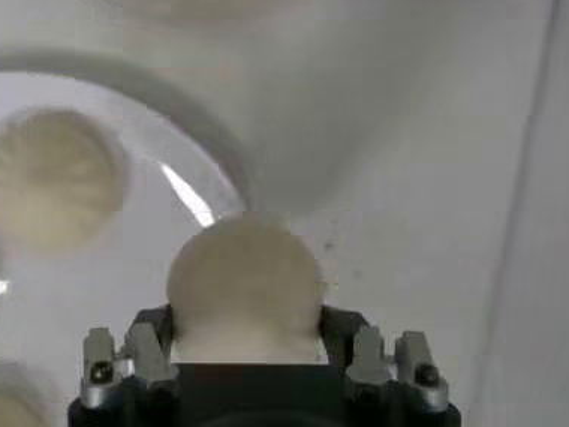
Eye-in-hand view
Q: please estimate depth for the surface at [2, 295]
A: Roughly 32.1 centimeters from the viewpoint.
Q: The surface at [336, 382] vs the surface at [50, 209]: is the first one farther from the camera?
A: No
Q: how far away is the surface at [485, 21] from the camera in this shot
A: It's 44.4 centimeters away.
